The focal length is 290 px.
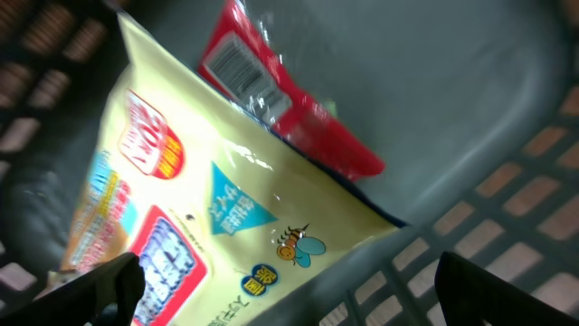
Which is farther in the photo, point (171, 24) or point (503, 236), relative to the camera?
point (171, 24)

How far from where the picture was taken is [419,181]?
0.671 feet

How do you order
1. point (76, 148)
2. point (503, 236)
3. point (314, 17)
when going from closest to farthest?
point (503, 236) < point (314, 17) < point (76, 148)

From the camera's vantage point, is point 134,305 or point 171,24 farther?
point 171,24

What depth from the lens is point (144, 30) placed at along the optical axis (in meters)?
0.177

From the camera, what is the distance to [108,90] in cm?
18.8

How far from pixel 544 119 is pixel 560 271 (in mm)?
98

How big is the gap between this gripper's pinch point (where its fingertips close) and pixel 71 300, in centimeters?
5.7

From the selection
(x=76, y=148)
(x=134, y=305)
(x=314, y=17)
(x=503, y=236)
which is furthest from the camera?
(x=76, y=148)

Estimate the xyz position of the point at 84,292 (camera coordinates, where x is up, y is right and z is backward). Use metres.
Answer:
(-0.030, -0.049, -0.069)

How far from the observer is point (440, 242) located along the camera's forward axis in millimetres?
183

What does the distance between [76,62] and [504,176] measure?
0.856ft

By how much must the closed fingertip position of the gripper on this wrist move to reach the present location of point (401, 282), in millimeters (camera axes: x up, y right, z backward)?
(-42, 71, -89)

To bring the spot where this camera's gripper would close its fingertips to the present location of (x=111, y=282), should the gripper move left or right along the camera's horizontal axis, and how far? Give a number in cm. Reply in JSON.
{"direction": "left", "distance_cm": 4.7}

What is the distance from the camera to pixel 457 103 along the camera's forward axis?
0.190 metres

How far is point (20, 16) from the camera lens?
4.96 inches

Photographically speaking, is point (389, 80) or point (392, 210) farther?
point (392, 210)

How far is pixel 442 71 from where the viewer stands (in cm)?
18.6

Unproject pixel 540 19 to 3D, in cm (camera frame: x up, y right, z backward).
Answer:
(8.4, 14.6, -17.0)

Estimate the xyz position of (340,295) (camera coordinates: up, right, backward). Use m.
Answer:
(-0.097, 0.037, -0.216)

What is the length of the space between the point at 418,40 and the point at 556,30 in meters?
0.076

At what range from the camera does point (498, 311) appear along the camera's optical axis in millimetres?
68

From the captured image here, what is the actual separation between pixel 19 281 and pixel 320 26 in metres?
0.263

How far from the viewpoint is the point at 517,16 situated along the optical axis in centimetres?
17.4

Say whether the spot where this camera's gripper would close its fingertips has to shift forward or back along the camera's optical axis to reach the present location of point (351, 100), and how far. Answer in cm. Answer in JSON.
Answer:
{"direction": "forward", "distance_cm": 9.7}

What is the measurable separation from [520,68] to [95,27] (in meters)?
0.252

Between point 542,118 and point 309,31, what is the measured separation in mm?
154
